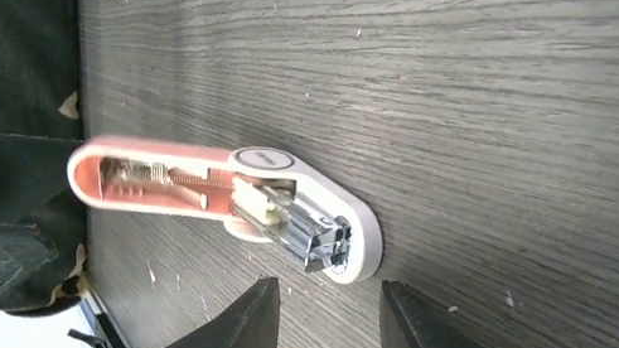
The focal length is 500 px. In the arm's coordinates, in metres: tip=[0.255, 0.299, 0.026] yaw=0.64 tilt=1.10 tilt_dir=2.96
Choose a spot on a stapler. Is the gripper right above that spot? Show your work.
Stapler: pixel (265, 194)
Going straight down, the gripper lands at: (351, 285)
Offset right in the picture ≈ -0.031 m
Offset up in the picture ≈ 0.027 m
Picture right, in the arm's axes = (cos(yaw), sin(yaw)) = (cos(0.64), sin(0.64)) = (0.802, 0.597)
Picture up, in the arm's axes = (-sin(yaw), cos(yaw)) = (-0.597, 0.802)
Move = offset right * picture right + offset up * picture up = -0.031 * (0.802, 0.597) + 0.027 * (-0.597, 0.802) = (-0.041, 0.003) m
Target = tip + move = (0.255, 0.299) + (-0.041, 0.003) = (0.214, 0.302) m
Distance to move = sqrt((-0.041)^2 + 0.003^2) = 0.041 m
Lined up (within 0.02 m)? 0.041 >= 0.02, so no
